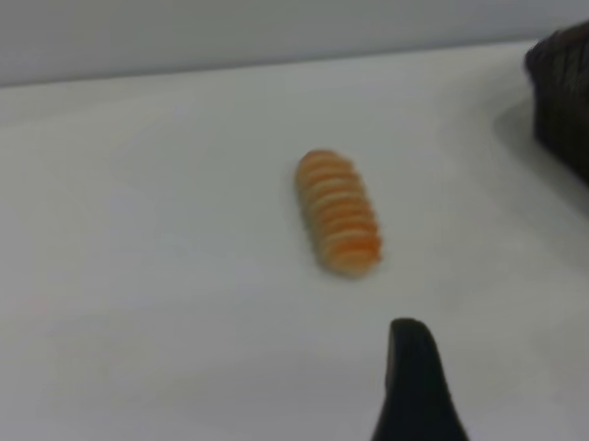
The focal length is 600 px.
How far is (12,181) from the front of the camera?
62.4cm

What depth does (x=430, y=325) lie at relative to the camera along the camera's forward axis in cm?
52.9

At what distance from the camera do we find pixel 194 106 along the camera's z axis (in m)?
0.703

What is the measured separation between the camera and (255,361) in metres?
0.504

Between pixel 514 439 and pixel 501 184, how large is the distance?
272mm

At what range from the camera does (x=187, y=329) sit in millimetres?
522

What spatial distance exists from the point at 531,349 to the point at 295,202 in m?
0.260

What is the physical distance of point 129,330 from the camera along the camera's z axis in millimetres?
520

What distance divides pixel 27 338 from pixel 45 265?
0.246 feet

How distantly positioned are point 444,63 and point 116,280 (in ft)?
1.589

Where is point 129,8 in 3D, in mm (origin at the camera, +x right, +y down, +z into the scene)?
(-186, -240, 689)

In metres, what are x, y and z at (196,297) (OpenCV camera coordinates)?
(-0.088, 0.069, 0.542)

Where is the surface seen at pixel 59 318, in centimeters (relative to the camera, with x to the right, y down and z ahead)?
(-20.2, 8.5, 52.6)

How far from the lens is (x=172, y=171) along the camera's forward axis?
25.09 inches

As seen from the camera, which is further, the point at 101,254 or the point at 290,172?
the point at 290,172

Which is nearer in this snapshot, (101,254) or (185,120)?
(101,254)

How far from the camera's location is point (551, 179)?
0.642m

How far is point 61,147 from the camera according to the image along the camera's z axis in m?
0.657

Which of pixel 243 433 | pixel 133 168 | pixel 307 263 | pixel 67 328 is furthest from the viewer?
pixel 133 168

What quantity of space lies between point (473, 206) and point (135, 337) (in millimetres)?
354

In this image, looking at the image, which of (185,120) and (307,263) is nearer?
(307,263)

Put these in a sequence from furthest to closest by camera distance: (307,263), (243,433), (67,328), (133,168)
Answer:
(133,168) > (307,263) > (67,328) > (243,433)

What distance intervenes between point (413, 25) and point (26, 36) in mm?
466
